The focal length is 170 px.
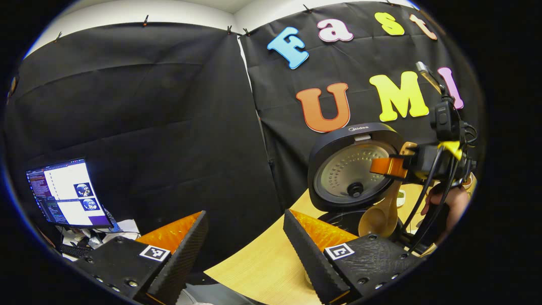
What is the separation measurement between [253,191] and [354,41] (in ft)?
4.052

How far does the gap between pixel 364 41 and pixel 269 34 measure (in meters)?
0.679

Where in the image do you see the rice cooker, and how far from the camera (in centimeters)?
(357, 175), 31.4 centimeters

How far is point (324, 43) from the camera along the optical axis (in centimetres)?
73.7

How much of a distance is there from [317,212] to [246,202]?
1.655ft

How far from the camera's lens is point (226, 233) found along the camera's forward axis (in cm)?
82.3

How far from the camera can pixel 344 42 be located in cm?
67.7

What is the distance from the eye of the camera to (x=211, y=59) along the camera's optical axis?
77.1 cm

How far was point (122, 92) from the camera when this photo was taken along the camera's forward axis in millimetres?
423

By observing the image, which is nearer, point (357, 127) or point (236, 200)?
point (357, 127)

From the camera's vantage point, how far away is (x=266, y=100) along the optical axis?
3.270ft

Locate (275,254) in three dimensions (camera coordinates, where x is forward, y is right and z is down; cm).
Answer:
(38.5, 2.5, 33.9)

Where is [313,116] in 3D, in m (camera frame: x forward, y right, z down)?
(0.897, 0.250, -0.230)

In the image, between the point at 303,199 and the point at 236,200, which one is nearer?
the point at 303,199

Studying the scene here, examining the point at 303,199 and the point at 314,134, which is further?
the point at 314,134

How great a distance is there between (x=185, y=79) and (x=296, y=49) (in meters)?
0.720

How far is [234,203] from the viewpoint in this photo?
0.882m

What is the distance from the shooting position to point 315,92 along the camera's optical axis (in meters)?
0.857
